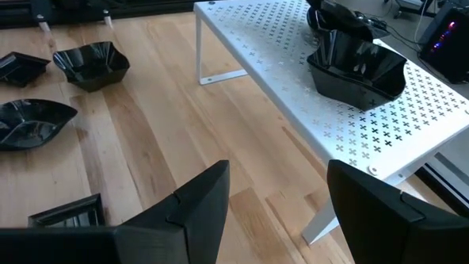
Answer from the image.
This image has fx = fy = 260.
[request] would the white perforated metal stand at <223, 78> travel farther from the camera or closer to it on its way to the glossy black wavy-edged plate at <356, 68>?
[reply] Closer.
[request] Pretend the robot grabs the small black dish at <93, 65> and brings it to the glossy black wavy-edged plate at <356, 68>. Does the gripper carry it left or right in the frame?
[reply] Right.
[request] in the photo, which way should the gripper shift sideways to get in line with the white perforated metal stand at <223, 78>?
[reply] Left.
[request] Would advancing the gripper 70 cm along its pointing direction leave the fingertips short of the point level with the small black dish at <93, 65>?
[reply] No.
